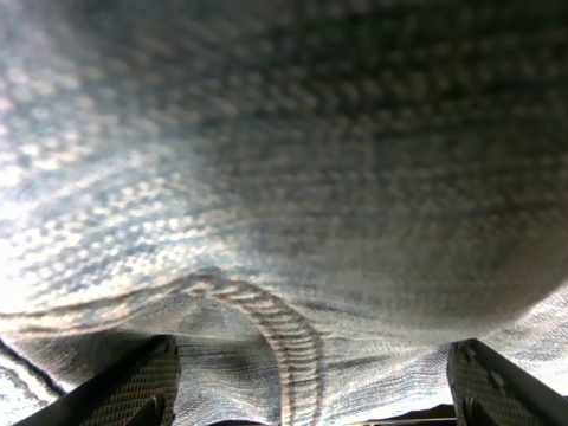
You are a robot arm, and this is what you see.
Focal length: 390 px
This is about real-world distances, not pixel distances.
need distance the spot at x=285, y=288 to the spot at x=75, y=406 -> ~3.8 cm
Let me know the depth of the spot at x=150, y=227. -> ~6.4 cm
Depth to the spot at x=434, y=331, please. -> ~8.0 cm
